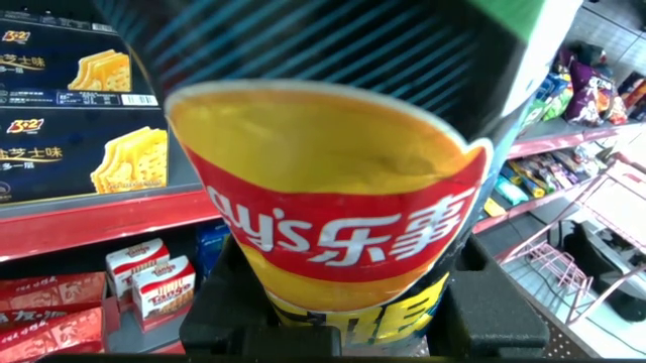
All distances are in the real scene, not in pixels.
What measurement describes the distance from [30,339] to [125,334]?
202 mm

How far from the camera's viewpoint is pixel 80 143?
32.0 centimetres

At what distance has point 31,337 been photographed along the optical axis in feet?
1.752

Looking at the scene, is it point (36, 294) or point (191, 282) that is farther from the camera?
point (191, 282)

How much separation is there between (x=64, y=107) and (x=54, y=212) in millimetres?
120

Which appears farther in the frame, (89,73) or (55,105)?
(89,73)

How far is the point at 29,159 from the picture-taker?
306 mm

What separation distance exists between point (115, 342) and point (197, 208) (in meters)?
0.483

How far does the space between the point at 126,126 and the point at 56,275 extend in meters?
0.486

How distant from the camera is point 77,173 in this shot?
0.339 meters

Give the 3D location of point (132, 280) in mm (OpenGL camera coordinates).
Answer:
(-384, -197, -685)

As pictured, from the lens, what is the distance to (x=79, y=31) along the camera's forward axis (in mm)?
413

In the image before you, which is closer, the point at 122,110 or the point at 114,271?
the point at 122,110

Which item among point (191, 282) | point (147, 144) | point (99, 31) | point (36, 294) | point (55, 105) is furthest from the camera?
point (191, 282)

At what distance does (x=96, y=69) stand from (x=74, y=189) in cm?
19.9

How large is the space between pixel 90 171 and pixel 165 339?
1.786 feet

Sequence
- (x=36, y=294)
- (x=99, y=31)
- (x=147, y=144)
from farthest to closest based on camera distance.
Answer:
1. (x=36, y=294)
2. (x=99, y=31)
3. (x=147, y=144)

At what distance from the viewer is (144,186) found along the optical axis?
392 millimetres

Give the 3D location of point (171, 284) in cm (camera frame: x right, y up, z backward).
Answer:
(-30.8, -20.8, -69.3)

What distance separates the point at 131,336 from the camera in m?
0.718

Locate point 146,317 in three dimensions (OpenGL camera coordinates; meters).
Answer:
(-0.365, -0.280, -0.704)

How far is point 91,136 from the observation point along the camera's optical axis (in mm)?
321

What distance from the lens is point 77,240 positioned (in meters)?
0.365
